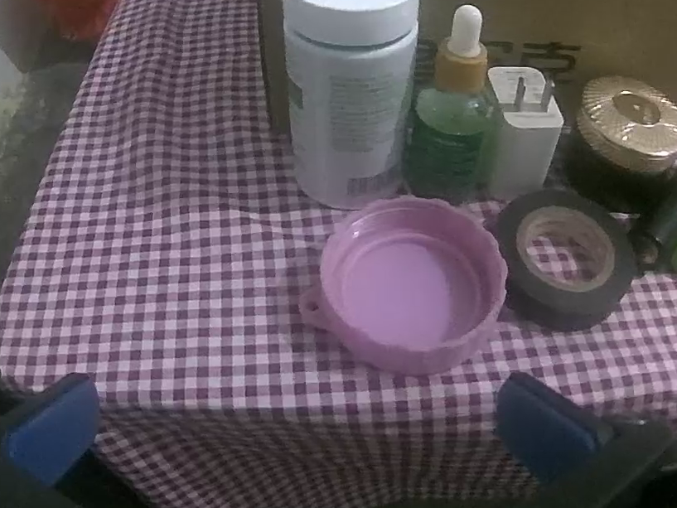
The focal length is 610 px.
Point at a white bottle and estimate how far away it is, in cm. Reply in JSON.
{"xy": [349, 75], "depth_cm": 22.1}
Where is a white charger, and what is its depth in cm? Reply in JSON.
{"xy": [524, 142], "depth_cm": 25.3}
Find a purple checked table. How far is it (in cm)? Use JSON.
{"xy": [159, 233], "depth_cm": 27.0}
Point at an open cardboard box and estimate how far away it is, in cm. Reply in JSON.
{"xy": [532, 2], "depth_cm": 24.7}
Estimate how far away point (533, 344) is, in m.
0.227
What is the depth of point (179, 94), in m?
0.333
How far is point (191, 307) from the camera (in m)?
0.244
